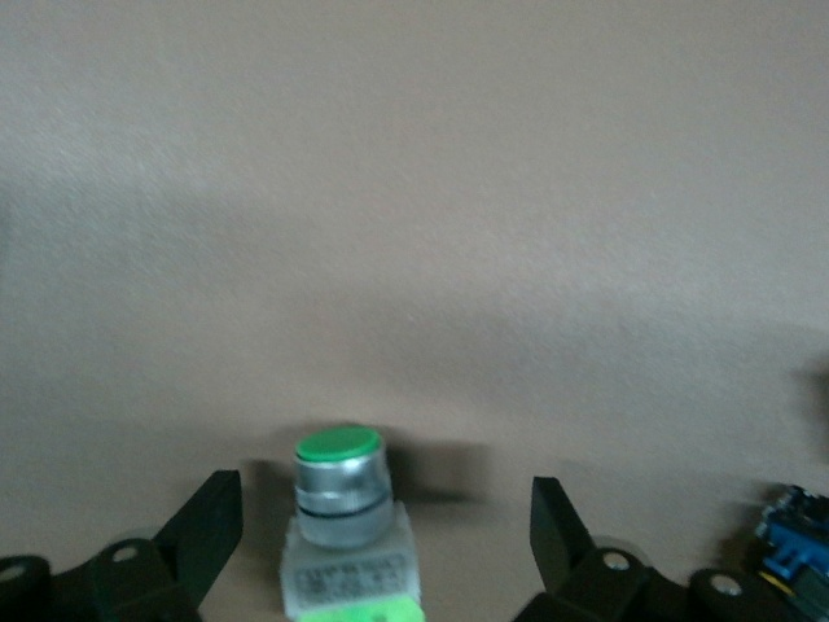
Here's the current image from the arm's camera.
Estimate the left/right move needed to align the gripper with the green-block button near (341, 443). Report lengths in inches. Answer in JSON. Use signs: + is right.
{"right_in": -0.5}
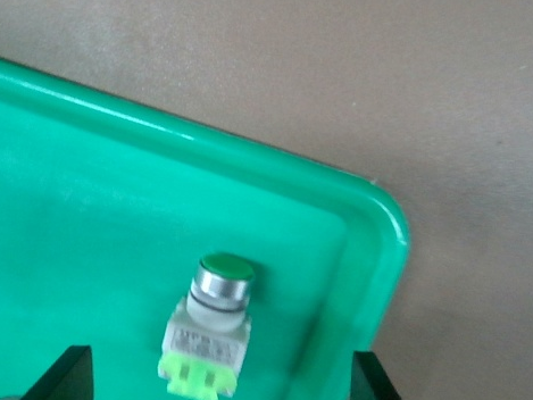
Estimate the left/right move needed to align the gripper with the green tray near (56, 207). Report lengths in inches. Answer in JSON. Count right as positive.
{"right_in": -3.4}
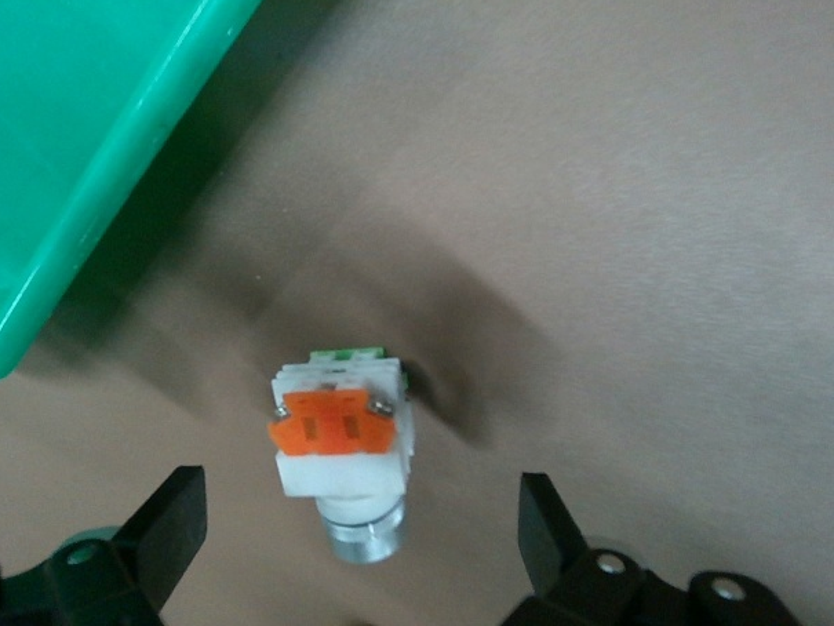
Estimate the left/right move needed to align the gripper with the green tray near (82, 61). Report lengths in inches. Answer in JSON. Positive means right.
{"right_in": -3.1}
